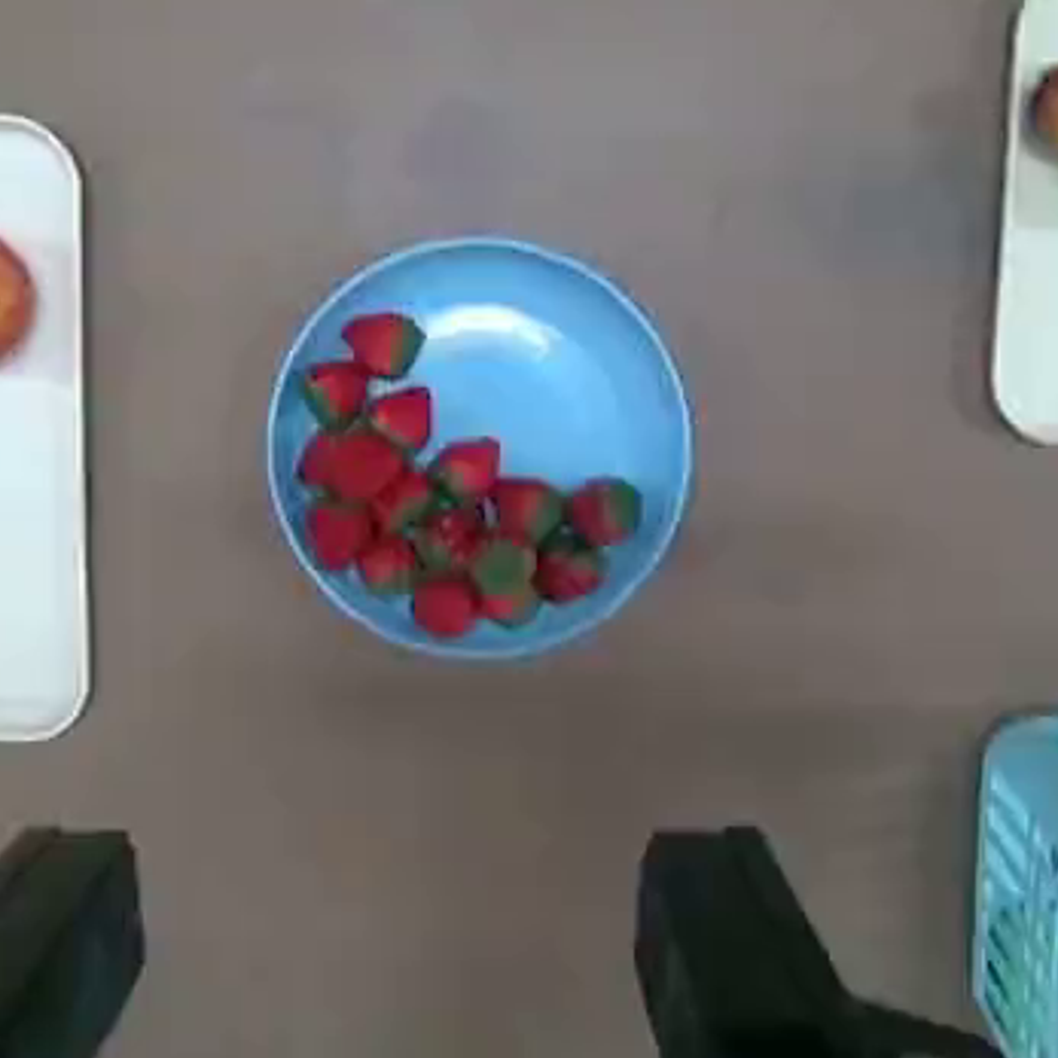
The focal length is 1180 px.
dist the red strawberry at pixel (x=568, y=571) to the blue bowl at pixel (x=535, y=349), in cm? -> 10.7 cm
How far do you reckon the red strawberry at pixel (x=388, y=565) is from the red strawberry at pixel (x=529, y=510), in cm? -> 7.1 cm
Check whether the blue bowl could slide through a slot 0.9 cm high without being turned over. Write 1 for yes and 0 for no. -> 0
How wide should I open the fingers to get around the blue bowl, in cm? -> 19.8 cm
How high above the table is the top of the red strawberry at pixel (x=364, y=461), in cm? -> 2.9 cm
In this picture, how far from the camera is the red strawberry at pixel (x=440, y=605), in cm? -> 56.0 cm
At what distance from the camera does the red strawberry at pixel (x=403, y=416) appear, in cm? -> 54.6 cm
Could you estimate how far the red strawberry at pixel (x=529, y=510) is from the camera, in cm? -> 54.8 cm
